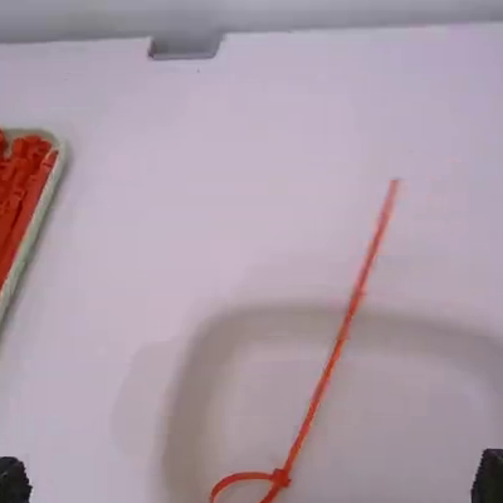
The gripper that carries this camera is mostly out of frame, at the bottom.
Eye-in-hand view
* **forward distance from the fingertips along the tool axis to the bowl at [436, 423]:** 137 millimetres
* **the bowl at [436, 423] left-right offset from the fingertips:** 98 millimetres right
